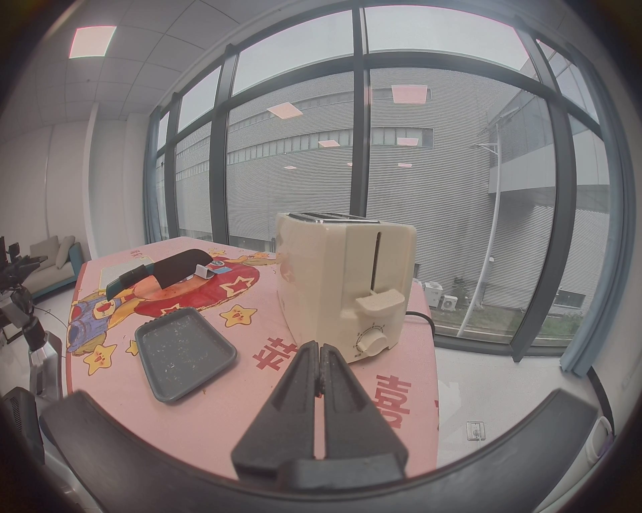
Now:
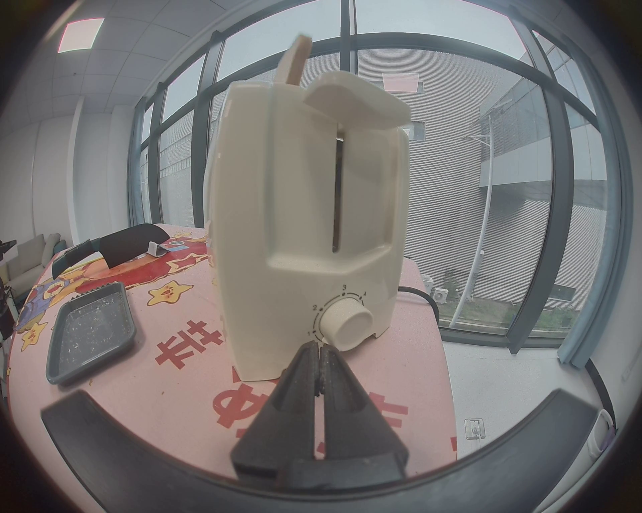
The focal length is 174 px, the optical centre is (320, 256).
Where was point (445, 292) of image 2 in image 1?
[455, 299]
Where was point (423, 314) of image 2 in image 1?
[423, 332]
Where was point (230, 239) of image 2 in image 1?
[334, 309]
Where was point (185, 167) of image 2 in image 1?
[201, 171]
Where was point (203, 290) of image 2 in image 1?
[267, 312]
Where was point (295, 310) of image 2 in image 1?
[356, 334]
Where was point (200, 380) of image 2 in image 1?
hidden
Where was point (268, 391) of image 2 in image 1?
hidden
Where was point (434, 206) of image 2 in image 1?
[444, 217]
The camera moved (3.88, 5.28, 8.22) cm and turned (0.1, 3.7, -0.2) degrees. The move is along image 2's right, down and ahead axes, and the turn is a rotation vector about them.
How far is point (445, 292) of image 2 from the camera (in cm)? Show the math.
In image 1: (455, 299)
Lens distortion: too large to triangulate
Depth by eye ≈ 98.9 cm
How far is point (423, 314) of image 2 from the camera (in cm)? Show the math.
In image 1: (423, 332)
Lens distortion: too large to triangulate
Depth by eye ≈ 16.5 cm
